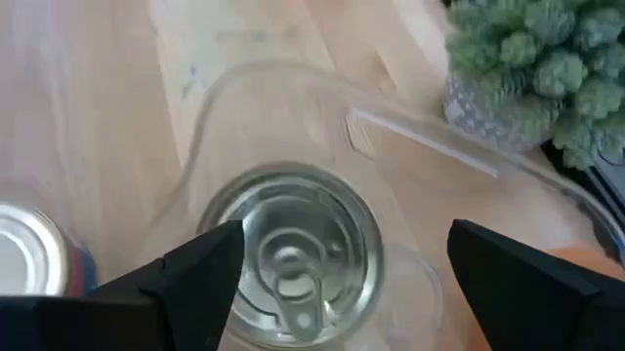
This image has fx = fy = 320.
Question: need to line up on the silver tin can @ x=293, y=258, how much each way
1. right: 2.3 cm, up: 5.7 cm
2. left: 2.3 cm, up: 5.7 cm
3. right: 2.3 cm, down: 5.7 cm
4. left: 2.3 cm, down: 5.7 cm
Answer: 4.

Question: Along the gripper's pointing direction, how far is the fingertip plane from the silver tin can @ x=293, y=258?
1. 6.7 cm
2. 9.9 cm
Answer: 1.

